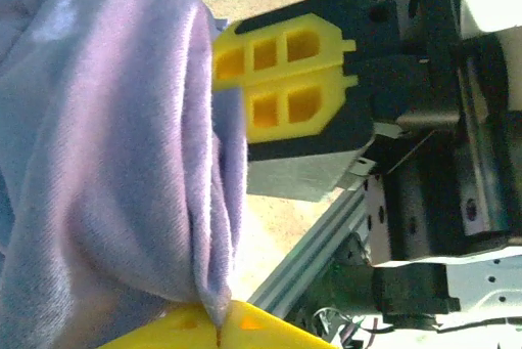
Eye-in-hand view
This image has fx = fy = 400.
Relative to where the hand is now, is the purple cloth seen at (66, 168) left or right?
left
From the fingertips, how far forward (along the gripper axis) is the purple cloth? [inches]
0.7
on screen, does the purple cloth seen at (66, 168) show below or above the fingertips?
above
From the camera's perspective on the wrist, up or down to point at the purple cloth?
up
